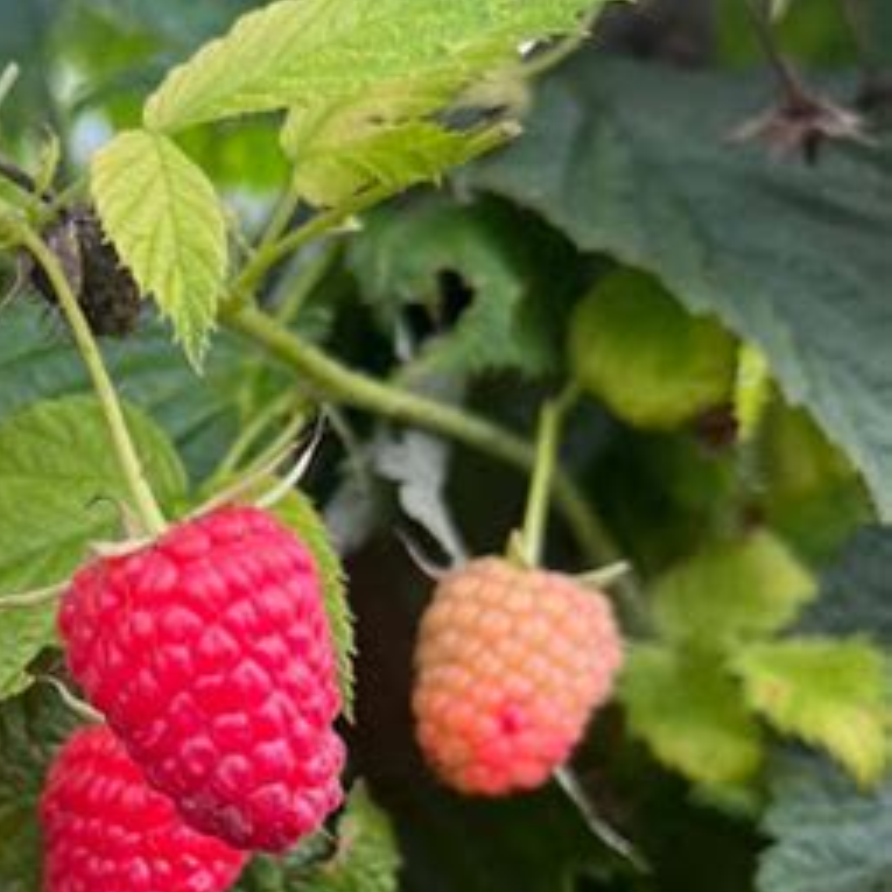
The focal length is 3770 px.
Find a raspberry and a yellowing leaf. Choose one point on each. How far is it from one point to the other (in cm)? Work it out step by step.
Raspberry: pixel (218, 673), depth: about 27.1 cm
Yellowing leaf: pixel (166, 229), depth: about 27.9 cm
Difference across the image: about 3.3 cm
Depth difference = 27.9 - 27.1 = 0.8 cm
Straight-line distance = sqrt(difference across the image^2 + depth difference^2) = sqrt(3.3^2 + 0.8^2) = 3.4 cm
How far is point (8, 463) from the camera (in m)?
0.306
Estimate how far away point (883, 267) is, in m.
0.341
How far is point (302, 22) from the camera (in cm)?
27.3
